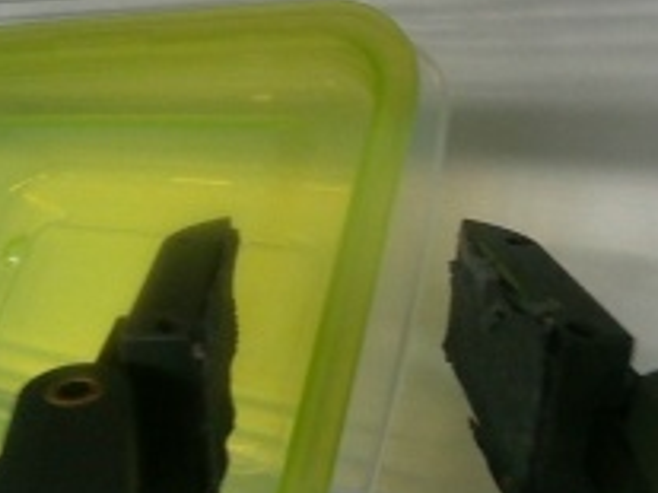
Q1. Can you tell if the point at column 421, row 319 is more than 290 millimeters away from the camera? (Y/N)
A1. N

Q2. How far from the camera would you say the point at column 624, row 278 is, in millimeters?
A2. 141 millimeters

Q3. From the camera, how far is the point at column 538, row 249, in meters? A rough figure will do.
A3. 0.10 meters

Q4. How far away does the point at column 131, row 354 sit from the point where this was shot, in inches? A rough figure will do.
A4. 3 inches

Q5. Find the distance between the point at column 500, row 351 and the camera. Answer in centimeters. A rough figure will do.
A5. 9 centimeters

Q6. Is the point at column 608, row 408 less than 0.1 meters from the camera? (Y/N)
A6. Y

